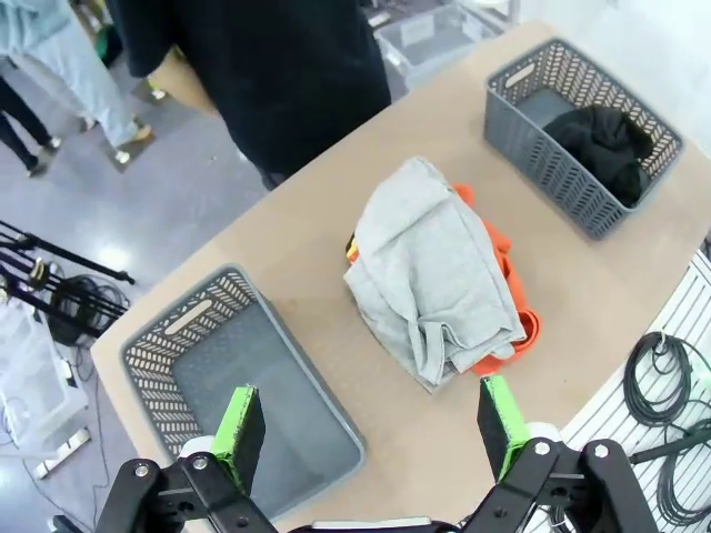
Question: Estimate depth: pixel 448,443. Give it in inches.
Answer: 20.0 inches

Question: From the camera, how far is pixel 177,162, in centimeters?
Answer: 188.8 centimeters

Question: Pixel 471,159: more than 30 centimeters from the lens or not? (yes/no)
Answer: yes

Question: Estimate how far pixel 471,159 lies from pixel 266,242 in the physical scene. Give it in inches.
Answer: 14.6 inches

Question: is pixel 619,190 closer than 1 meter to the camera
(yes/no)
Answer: yes

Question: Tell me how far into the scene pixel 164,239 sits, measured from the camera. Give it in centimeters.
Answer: 173.9 centimeters

